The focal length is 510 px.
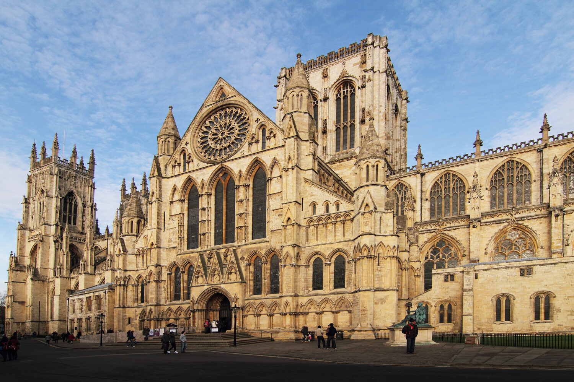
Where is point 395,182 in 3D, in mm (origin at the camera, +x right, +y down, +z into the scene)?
(10103, -823, 47562)

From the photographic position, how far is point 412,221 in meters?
41.9

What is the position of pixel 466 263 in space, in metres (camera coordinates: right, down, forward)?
(14.09, 5.71, 40.00)

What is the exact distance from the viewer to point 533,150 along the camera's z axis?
40.5 metres

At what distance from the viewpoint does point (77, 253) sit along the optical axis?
7506 centimetres

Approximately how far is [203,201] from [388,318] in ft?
55.8

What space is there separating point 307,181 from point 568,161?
20485 mm

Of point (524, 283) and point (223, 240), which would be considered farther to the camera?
point (223, 240)

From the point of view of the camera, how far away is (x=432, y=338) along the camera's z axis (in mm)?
29922

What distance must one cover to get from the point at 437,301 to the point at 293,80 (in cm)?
1875

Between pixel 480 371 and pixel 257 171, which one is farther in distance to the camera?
pixel 257 171

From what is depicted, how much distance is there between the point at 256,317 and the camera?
113 ft

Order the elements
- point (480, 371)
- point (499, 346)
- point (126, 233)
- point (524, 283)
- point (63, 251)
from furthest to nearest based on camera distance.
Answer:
point (63, 251) → point (126, 233) → point (524, 283) → point (499, 346) → point (480, 371)

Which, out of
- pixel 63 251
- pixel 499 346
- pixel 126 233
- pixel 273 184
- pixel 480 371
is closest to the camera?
pixel 480 371

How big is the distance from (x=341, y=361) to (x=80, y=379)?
907cm

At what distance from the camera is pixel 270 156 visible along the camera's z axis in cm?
3666

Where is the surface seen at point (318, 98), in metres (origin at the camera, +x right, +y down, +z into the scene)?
(3.48, -10.29, 56.78)

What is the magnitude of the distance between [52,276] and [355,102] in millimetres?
46942

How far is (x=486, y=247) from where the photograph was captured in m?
39.3

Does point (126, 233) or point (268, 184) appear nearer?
point (268, 184)

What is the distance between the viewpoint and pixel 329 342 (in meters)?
24.9

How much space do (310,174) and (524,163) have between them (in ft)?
59.7

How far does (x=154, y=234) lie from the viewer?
40.6 meters
